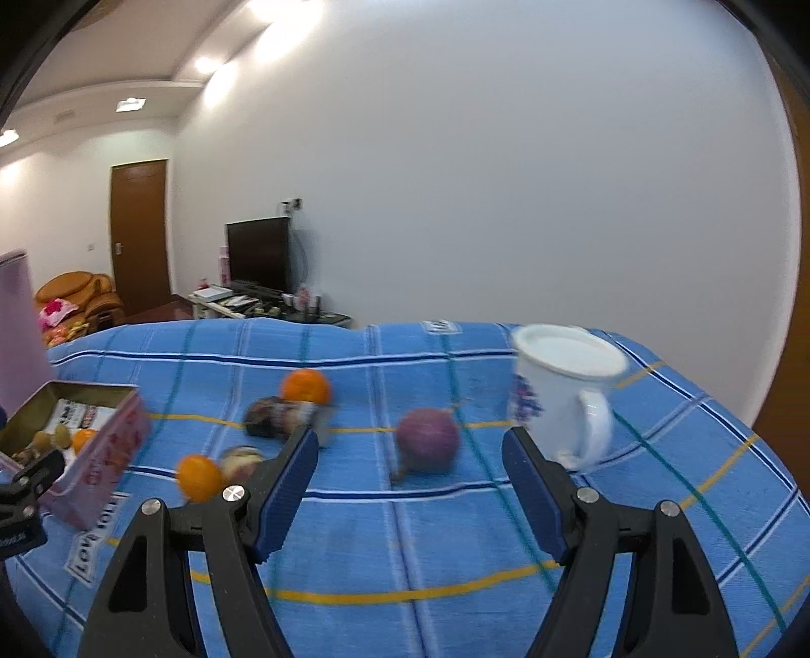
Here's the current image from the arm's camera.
By the rule that equal-sized things look smaller with distance, which of two equal-sized objects at these positions would seem largest, the dark monitor at x=259, y=243 or the round purple root vegetable at x=426, y=433? The round purple root vegetable.
If the white mug at x=566, y=368 rolls and bumps the round purple root vegetable at x=426, y=433, does the round purple root vegetable at x=426, y=433 get pushed left or right as the camera sees it? Left.
If the photo were a map with north at the top, would the dark monitor at x=259, y=243 be north of the small orange at x=305, y=384? Yes.
Suppose a radar at the camera lens pinged once. Would the echo off the dark monitor at x=259, y=243 arrive after the echo off the small orange at x=305, y=384? Yes.
To set a sponge in the same half of the image as the dark monitor at x=259, y=243, should the robot put it in the left or right half? Left.
Scanning upward from the bottom edge of the image, which of the dark monitor at x=259, y=243 or the round purple root vegetable at x=426, y=433 do you hit last? The dark monitor.
